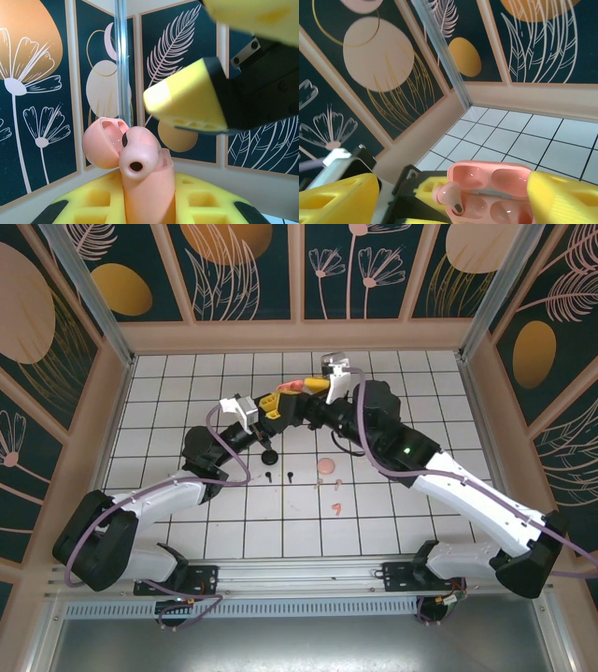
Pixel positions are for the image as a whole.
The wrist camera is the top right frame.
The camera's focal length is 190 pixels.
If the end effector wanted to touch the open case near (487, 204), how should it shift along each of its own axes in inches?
0.9 inches right, 1.3 inches down and 0.5 inches forward
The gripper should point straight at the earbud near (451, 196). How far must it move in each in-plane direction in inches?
0.0 inches left and 1.1 inches down
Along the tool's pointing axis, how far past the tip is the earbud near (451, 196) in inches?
approximately 0.5 inches
